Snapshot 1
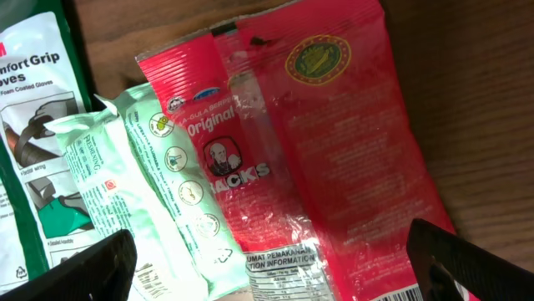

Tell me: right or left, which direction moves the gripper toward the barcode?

left

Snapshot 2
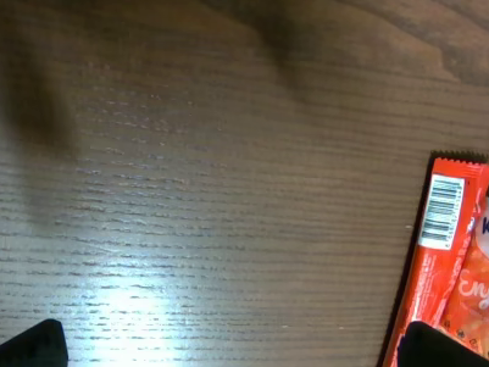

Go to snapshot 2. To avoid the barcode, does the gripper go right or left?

left

